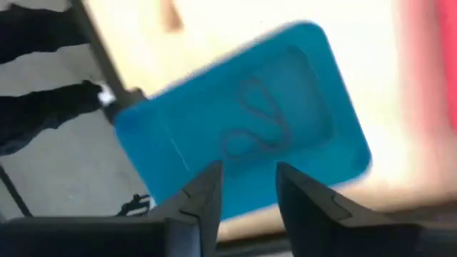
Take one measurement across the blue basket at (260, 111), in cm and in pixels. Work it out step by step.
Actual size ~ 18.2 cm
Edges: (139, 171), (346, 92)
Apparent size = sqrt((346 - 139)**2 + (171 - 92)**2) = 222 px
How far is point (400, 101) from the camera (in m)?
0.211
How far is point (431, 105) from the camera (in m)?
0.207
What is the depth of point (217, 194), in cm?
8.0
